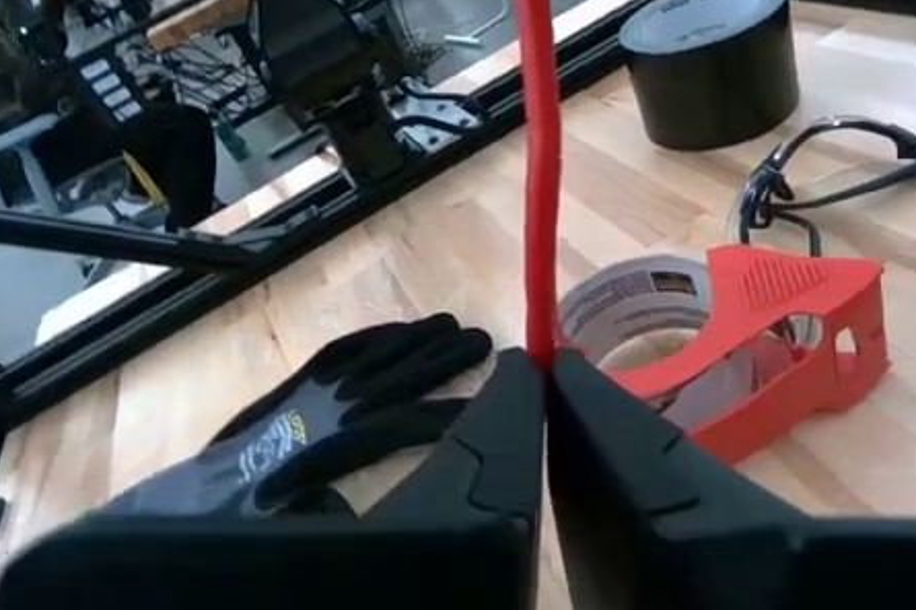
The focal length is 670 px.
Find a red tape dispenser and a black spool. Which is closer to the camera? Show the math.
Red tape dispenser: at (770, 303), depth ≈ 24.4 cm
Black spool: at (707, 38), depth ≈ 39.8 cm
Depths: 24.4 < 39.8
Closer to the camera: red tape dispenser
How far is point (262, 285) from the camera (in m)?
0.54
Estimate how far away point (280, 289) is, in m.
0.52
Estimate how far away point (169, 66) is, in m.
2.17
